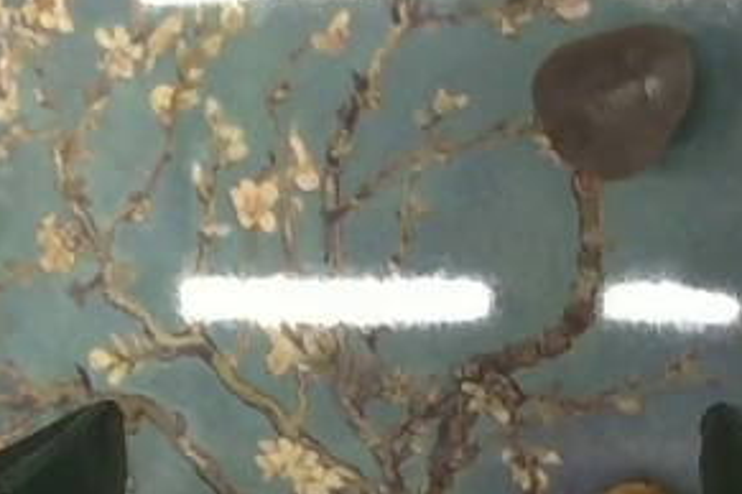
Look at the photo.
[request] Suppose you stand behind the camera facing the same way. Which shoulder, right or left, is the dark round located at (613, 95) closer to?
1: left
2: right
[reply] 2: right
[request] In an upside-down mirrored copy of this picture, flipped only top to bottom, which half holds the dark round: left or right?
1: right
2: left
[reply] 1: right
